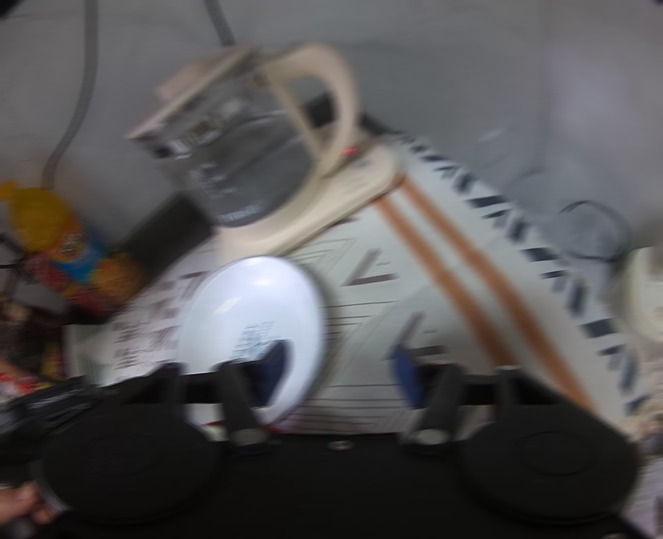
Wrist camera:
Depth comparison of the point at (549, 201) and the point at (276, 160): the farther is the point at (549, 201).
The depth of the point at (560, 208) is 683 mm.
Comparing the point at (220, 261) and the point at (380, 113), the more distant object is the point at (380, 113).
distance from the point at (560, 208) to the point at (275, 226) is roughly 782 mm
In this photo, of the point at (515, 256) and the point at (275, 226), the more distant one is the point at (275, 226).
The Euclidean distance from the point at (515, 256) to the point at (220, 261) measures 322 mm.
